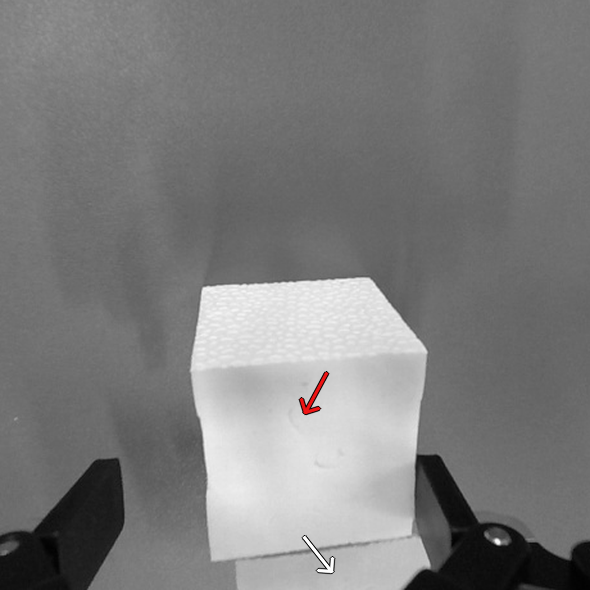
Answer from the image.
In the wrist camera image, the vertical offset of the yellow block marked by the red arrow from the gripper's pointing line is three centimetres up.
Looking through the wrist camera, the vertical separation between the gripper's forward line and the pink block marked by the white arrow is three centimetres down.
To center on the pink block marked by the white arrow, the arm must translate right.
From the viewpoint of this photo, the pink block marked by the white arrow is fifteen centimetres away.
